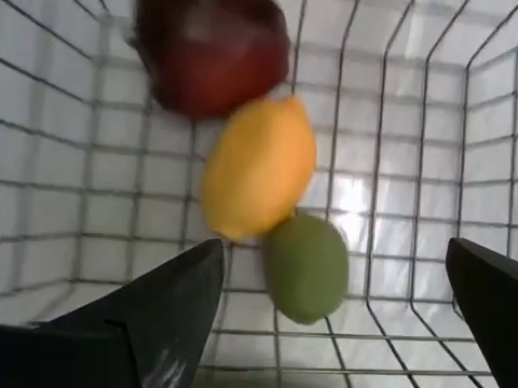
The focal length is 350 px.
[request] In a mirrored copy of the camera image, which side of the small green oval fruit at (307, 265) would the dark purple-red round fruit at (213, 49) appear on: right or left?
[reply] right
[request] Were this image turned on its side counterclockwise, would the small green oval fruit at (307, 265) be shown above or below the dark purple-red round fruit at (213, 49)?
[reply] above
